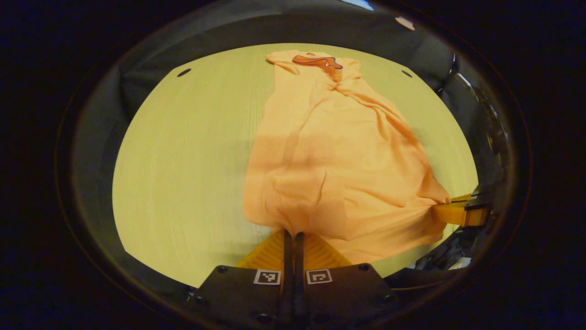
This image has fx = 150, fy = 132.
the pale wooden table at [183, 183] / the point at [179, 168] distance:
34 mm
camera proximity the point at [327, 90] vs the pale wooden table at [183, 183]:
the pale wooden table at [183, 183]
range to the point at [284, 157]:
201 mm
depth reading for the point at [322, 156]:
198 mm
the point at [327, 265] z distance from camera:
79 mm
depth order the point at [373, 236] vs the point at [179, 168] - farther:
the point at [179, 168]
the point at [221, 85] distance from lens:
275 mm
